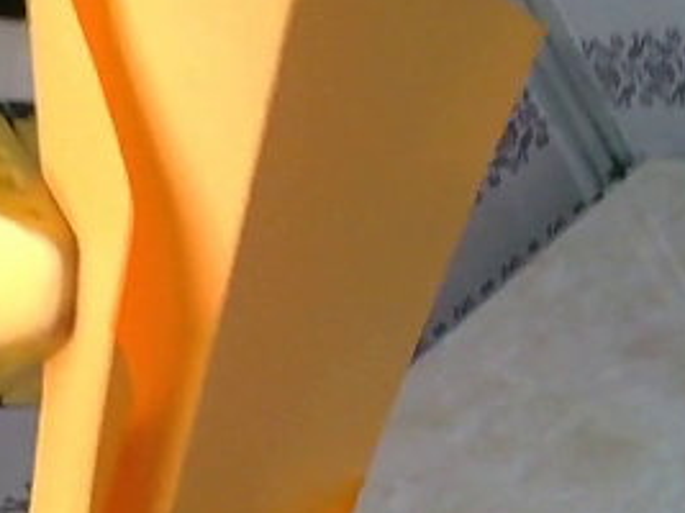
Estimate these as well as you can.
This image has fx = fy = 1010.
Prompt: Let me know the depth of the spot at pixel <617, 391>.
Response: Maybe 67.4 cm.

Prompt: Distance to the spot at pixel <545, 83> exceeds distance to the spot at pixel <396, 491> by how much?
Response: Looks like 22.9 cm.

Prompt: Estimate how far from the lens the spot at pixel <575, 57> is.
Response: Roughly 92.2 cm from the viewpoint.

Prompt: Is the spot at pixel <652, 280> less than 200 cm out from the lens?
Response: Yes.

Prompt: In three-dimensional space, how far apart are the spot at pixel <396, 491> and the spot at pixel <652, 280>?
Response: They're about 23.6 cm apart.

